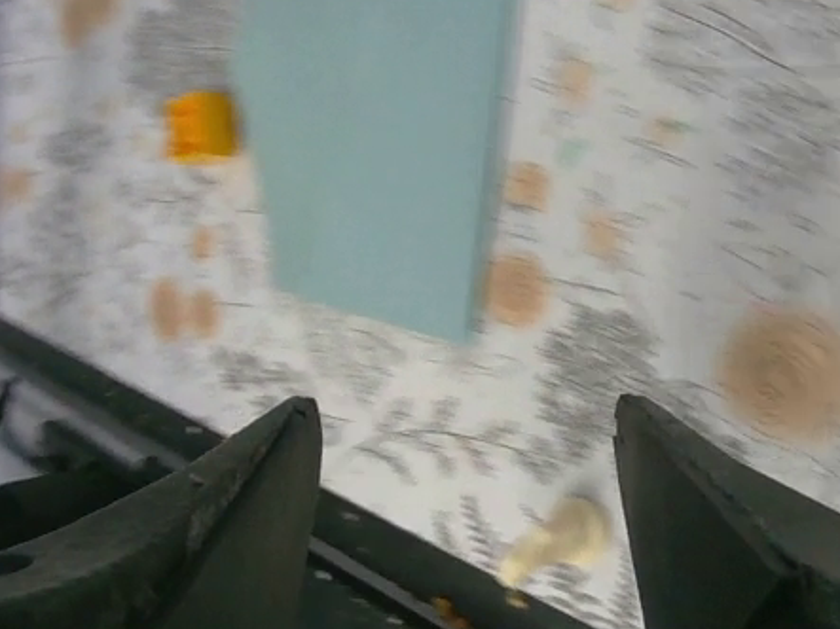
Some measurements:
Give me the width of the yellow block seen at 203,143, please. In cm, please.
Answer:
Approximately 3.5 cm.
Find the distance between the yellow block seen at 203,143 and the camera. In cm, please.
Answer:
Approximately 40.9 cm.
